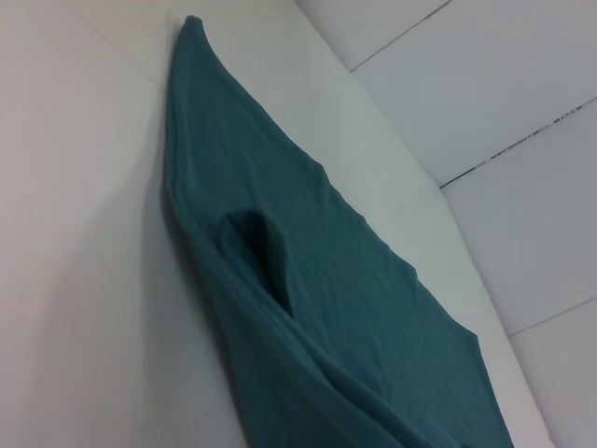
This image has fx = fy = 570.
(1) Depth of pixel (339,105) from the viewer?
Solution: 81.4cm
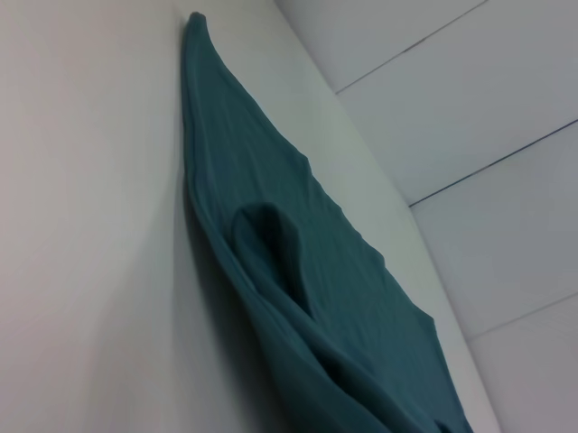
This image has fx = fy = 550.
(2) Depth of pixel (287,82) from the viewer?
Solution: 73.1cm
